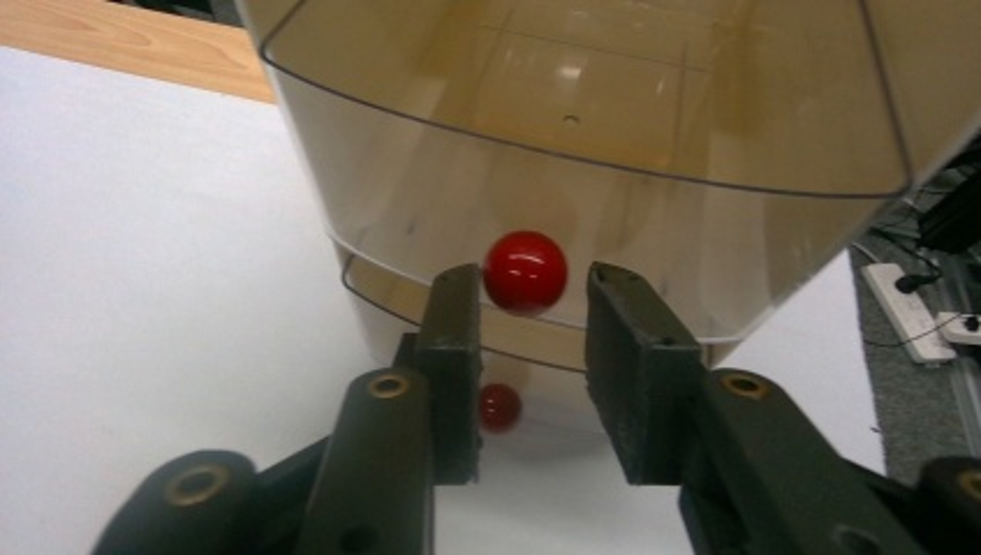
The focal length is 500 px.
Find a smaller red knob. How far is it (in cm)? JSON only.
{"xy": [500, 408], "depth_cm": 16.8}
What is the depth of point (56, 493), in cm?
19.9
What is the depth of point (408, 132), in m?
0.171
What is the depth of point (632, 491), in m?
0.211
